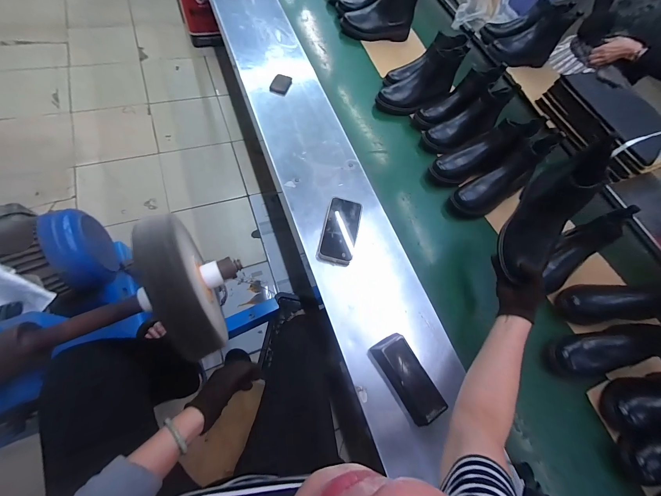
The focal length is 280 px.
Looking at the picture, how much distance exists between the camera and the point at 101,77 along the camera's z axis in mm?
1743

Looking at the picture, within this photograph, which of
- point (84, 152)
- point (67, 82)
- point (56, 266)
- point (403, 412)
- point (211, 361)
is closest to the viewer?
point (403, 412)

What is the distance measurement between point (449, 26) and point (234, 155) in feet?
4.015

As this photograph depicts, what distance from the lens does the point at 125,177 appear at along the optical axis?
148.0cm

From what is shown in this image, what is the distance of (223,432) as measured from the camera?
0.625 m

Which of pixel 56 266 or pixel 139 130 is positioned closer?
pixel 56 266

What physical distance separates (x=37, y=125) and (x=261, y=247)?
140.5 cm

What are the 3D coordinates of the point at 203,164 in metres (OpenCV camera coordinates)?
(-0.716, -0.469, 1.567)

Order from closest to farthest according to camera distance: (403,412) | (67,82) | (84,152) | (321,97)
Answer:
(403,412), (321,97), (84,152), (67,82)

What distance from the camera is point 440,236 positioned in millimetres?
768

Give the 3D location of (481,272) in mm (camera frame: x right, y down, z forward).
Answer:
(354, 58, 652)

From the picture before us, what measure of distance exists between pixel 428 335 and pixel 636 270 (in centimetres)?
67.4

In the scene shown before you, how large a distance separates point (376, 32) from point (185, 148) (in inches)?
46.55

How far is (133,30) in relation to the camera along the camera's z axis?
6.374 feet

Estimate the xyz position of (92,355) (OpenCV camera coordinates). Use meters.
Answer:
(-0.379, 0.171, 0.441)

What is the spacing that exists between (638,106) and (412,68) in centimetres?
69.9

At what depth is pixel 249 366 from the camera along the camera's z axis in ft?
1.689

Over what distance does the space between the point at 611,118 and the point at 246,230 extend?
1462 millimetres

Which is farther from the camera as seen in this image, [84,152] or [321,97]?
[84,152]

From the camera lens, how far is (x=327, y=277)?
0.618m

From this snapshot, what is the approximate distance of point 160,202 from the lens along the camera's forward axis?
4.735 feet

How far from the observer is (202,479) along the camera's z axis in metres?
0.546
